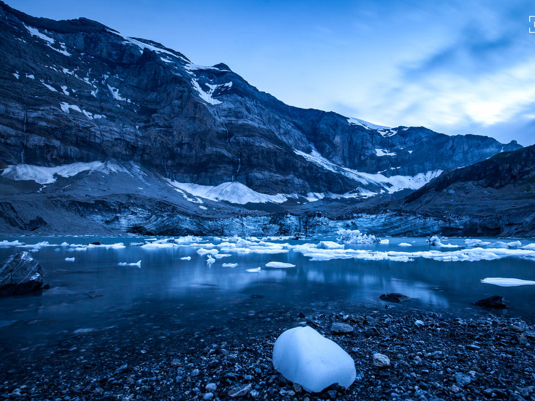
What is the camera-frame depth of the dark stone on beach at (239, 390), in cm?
392.6
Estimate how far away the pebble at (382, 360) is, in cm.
471.3
